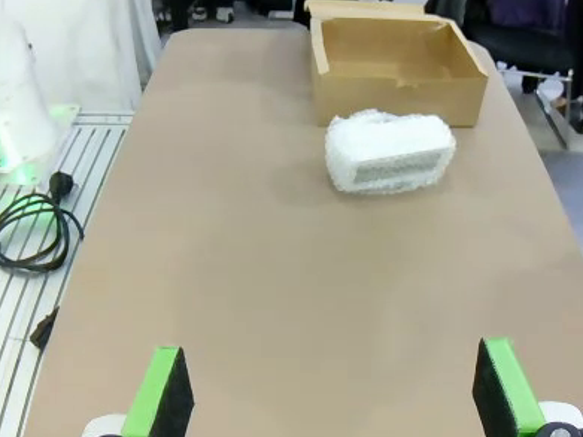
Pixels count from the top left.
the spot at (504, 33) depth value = 214 cm
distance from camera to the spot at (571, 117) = 237 cm
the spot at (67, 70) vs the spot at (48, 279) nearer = the spot at (48, 279)
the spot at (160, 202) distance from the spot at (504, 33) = 200 cm
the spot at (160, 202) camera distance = 65 cm
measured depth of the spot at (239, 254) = 60 cm
